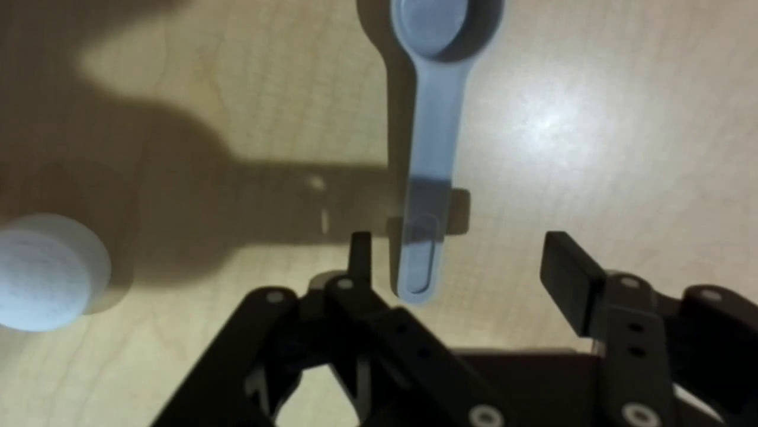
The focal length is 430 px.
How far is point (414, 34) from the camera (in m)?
0.167
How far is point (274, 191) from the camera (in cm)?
18.3
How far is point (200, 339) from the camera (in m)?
0.200
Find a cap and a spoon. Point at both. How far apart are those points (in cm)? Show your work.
Cap: at (50, 273), depth ≈ 16.5 cm
Spoon: at (437, 127), depth ≈ 17.0 cm
Gap in the image plane ≈ 15.8 cm
Depth gap = 17.0 - 16.5 = 0.5 cm
Straight-line distance = sqrt(gap in the image plane^2 + depth gap^2) = sqrt(15.8^2 + 0.5^2) = 15.8 cm
